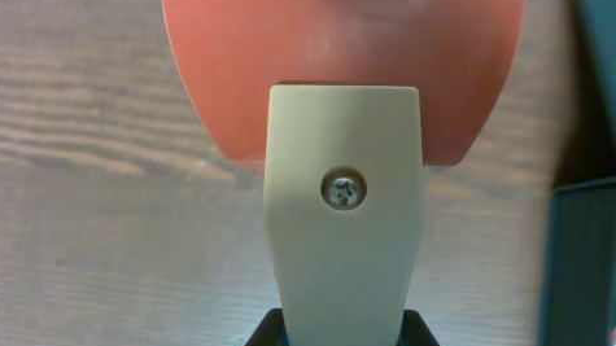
How far into the scene is the scraper @ (345, 236), counting from the camera in cm? Roughly is fine.
7 cm
For pixel (117, 169) and pixel (567, 228), how much farther from the camera is the first in cm? Roughly is fine.
6 cm
Between the rounded orange-red blade @ (345, 40) and pixel (16, 214), what's closest to the camera?
the rounded orange-red blade @ (345, 40)
Depth estimate for pixel (91, 127), please. Report lengths in cm. Roughly is fine.
30 cm
Report the depth value at pixel (164, 75). Report lengths in cm. Roughly is fine.
30 cm
